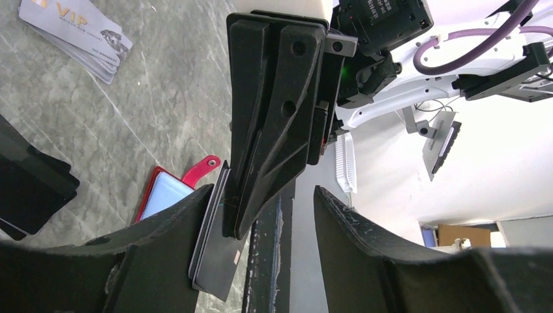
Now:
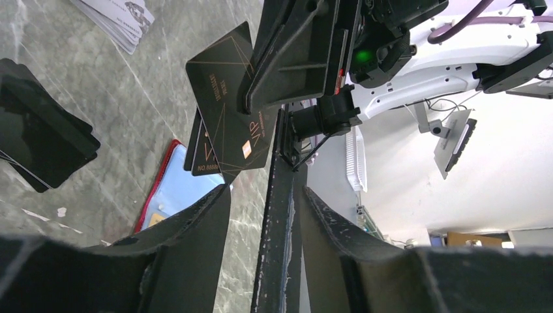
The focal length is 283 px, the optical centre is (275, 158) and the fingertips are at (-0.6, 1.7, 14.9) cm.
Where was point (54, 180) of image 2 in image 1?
[32, 226]
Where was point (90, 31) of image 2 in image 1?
[65, 65]
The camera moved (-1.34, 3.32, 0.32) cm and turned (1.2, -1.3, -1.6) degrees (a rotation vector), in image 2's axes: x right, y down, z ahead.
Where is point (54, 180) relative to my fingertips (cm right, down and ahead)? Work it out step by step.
Match in image 1: (32, 226)
Lens distortion: small
With the camera's turn undone = (32, 226) rotated by (-1.2, 1.3, 1.6) degrees = (40, 224)
Shift in y = 224 − 180 = 44 px
Pixels from centre = 224 − 158 = 66 px
Depth = (focal length × move down − pixels from centre × move ahead) / shift = (283 × 3.32 − 66 × 0.32) / 44 = (939.56 − 21.12) / 44 = 918.44 / 44 = 20.9 cm
Right of the camera ≈ -16.6 cm
Down from the camera ≈ 1.7 cm
Offset = (right, down, depth) − fingertips = (-16.6, 1.7, 20.9) − (-0.6, 1.7, 14.9) = (-16.0, 0.0, 6.0) cm
Between the fingers? no
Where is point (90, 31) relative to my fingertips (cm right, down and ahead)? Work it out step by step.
Match in image 1: (65, 65)
Lens distortion: small
With the camera's turn undone = (65, 65) rotated by (-1.2, 1.3, 1.6) degrees = (79, 67)
Shift in y = 67 − 31 = 36 px
Pixels from centre = 67 − 158 = -91 px
Depth = (focal length × move down − pixels from centre × move ahead) / shift = (283 × 3.32 − (-91) × 0.32) / 36 = (939.56 − (-29.12)) / 36 = 968.68 / 36 = 26.9 cm
Right of the camera ≈ -17.9 cm
Down from the camera ≈ -12.2 cm
Offset = (right, down, depth) − fingertips = (-17.9, -12.2, 26.9) − (-0.6, 1.7, 14.9) = (-17.3, -13.9, 12.0) cm
Between the fingers? no
